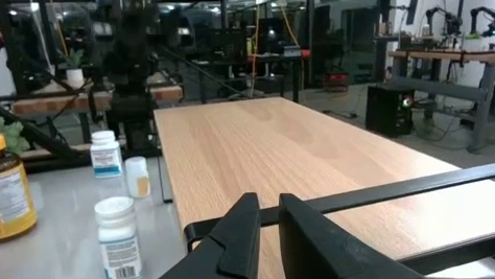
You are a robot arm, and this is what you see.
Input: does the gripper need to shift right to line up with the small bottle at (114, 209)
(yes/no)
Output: No.
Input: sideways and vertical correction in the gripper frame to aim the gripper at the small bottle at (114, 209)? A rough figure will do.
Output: Left: 0.14 metres, then down: 0.12 metres.
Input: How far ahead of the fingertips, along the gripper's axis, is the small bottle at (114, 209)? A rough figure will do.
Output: 0.21 metres.
